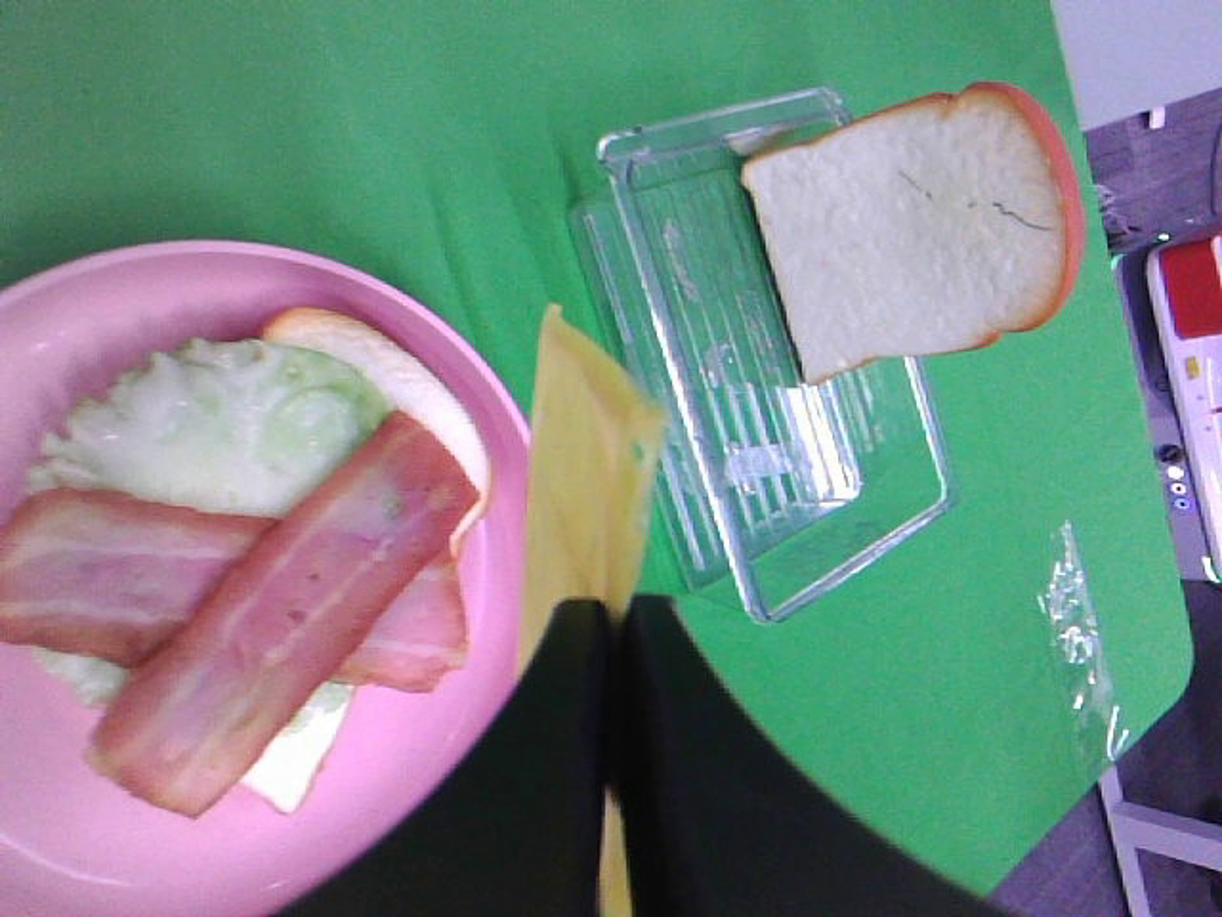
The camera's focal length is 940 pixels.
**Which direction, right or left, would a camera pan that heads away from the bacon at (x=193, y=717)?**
right

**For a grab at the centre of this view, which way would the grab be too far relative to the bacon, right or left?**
right

